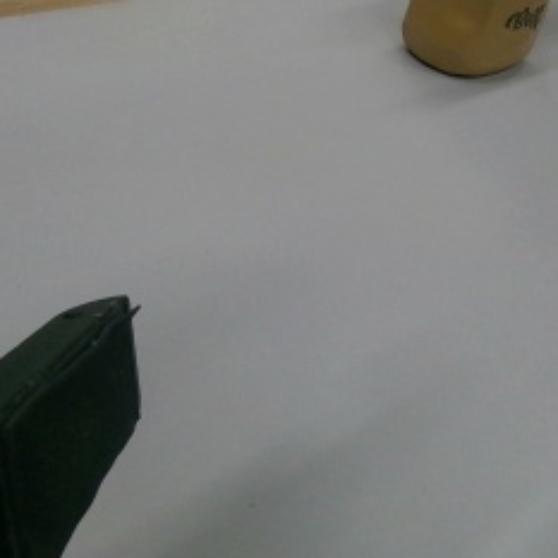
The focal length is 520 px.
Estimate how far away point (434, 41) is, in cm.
29.9
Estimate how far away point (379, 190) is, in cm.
22.6
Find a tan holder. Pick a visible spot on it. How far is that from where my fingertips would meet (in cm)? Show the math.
Where the fingertips would meet: pixel (356, 322), depth ≈ 11.4 cm
Tan holder: pixel (477, 37), depth ≈ 28.8 cm
Forward = object depth − fingertip depth = 28.8 − 11.4 = 17.4 cm
Right of the fingertips ≈ 8.3 cm
Down from the fingertips ≈ -14.7 cm
Distance = √(forward² + right² + down²) = √(17.4² + 8.3² + (-14.7)²) = 24.2 cm
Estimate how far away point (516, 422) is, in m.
0.153
